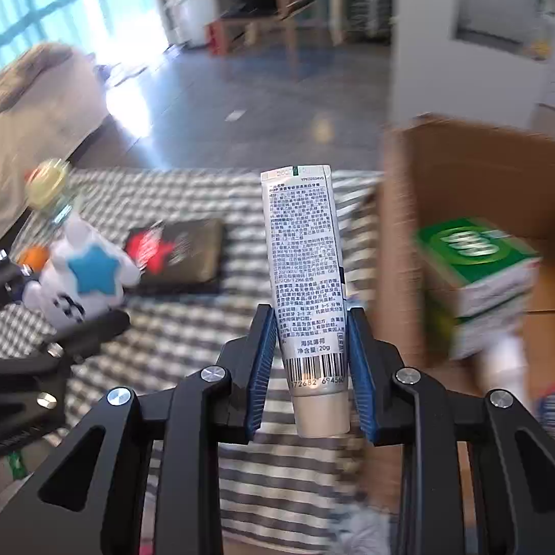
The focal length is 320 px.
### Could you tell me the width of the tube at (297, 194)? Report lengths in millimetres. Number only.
27

